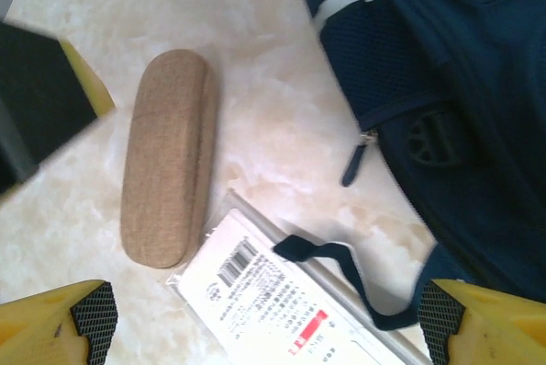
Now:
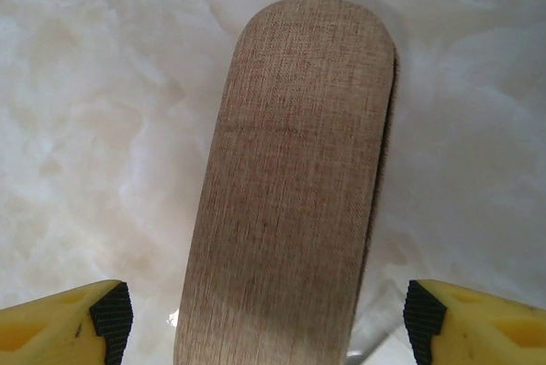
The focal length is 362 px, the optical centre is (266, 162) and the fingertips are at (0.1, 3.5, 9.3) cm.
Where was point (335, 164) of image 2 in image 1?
[171, 123]
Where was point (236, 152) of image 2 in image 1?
[135, 128]
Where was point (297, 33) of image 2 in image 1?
[158, 69]
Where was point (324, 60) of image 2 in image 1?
[166, 78]
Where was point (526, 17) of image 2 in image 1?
[288, 39]
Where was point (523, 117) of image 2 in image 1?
[288, 90]
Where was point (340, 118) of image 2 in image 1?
[172, 102]
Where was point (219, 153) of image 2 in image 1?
[131, 132]
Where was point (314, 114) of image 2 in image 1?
[162, 104]
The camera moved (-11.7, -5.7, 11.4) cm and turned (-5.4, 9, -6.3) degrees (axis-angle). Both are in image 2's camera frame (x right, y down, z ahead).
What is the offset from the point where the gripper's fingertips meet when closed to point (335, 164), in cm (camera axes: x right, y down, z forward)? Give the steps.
Match in image 1: (171, 123)
Lens distortion: small
Corrected for the turn = (171, 123) rotated by (5.4, -9, 6.3) degrees = (112, 71)
Disparity in x = 112 − 335 = -223 px
Pixels from centre = 112 − 266 = -154 px
Depth = (focal length × move right − pixels from centre × move ahead) ÷ disparity = (362 × (-11.7) − (-154) × 11.4) ÷ (-223) = (-4235.4 − (-1755.6)) ÷ (-223) = -2479.8 ÷ (-223) = 11.1 cm
Right of the camera = (x − centre x) × depth ÷ focal length = (335 − 266) × 11.1 ÷ 362 = 2.1 cm
Down from the camera = (y − centre y) × depth ÷ focal length = (164 − 162) × 11.1 ÷ 362 = 0.1 cm
Offset = (right, down, depth) − fingertips = (2.1, 0.1, 11.1) − (0.1, 3.5, 9.3) = (2.0, -3.4, 1.8) cm
Between the fingers? no
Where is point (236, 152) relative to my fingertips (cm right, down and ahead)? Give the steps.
Match in image 1: (135, 128)
Lens distortion: small
Corrected for the turn = (135, 128) rotated by (5.4, -9, 6.3) degrees = (71, 70)
Disparity in x = 71 − 236 = -165 px
Pixels from centre = 71 − 266 = -195 px
Depth = (focal length × move right − pixels from centre × move ahead) ÷ disparity = (362 × (-11.7) − (-195) × 11.4) ÷ (-165) = (-4235.4 − (-2223)) ÷ (-165) = -2012.4 ÷ (-165) = 12.2 cm
Right of the camera = (x − centre x) × depth ÷ focal length = (236 − 266) × 12.2 ÷ 362 = -1.0 cm
Down from the camera = (y − centre y) × depth ÷ focal length = (152 − 162) × 12.2 ÷ 362 = -0.3 cm
Offset = (right, down, depth) − fingertips = (-1.0, -0.3, 12.2) − (0.1, 3.5, 9.3) = (-1.1, -3.8, 2.9) cm
Between the fingers? no
